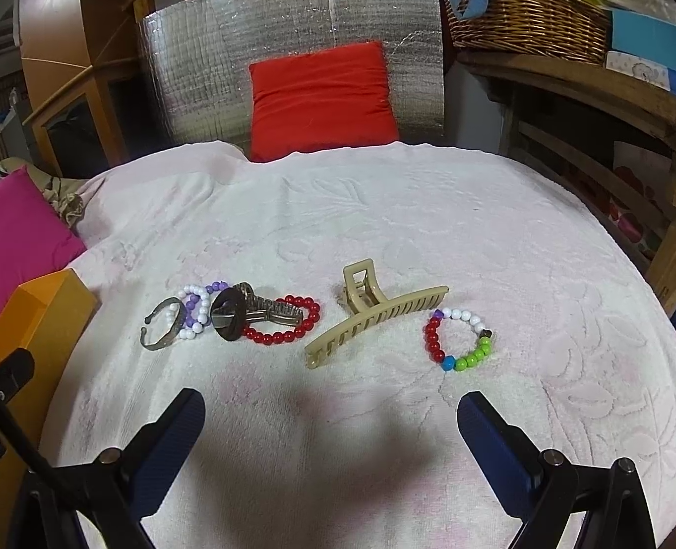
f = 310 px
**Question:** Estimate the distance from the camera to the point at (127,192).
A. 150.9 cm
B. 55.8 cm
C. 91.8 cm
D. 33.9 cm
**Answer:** B. 55.8 cm

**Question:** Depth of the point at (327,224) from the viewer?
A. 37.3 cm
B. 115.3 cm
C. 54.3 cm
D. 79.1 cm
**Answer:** A. 37.3 cm

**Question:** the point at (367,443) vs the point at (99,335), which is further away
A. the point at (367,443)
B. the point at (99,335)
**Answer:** B. the point at (99,335)

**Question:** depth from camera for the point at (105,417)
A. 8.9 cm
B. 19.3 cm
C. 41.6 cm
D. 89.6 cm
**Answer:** B. 19.3 cm

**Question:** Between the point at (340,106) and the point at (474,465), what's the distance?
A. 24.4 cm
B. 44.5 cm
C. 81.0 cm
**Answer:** C. 81.0 cm

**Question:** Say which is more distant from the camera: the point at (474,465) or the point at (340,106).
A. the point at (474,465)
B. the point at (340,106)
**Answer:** B. the point at (340,106)

